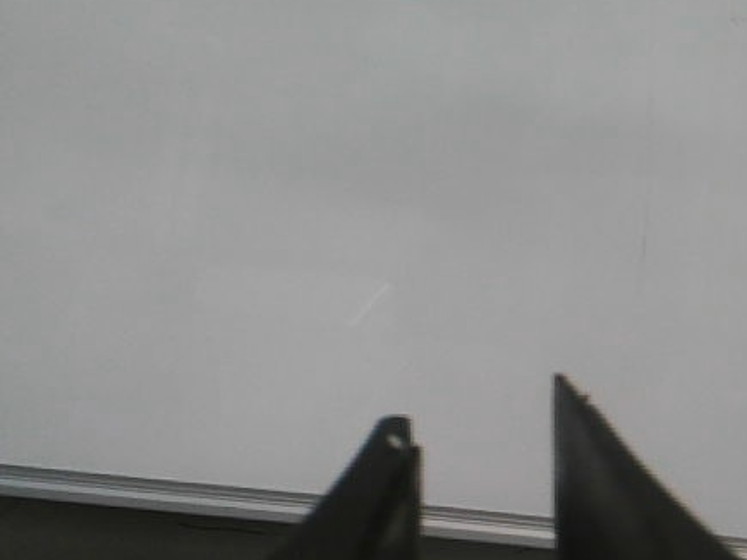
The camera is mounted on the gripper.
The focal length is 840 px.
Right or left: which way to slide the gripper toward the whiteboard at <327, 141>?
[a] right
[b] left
b
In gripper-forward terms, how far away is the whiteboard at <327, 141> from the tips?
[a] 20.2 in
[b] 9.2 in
b
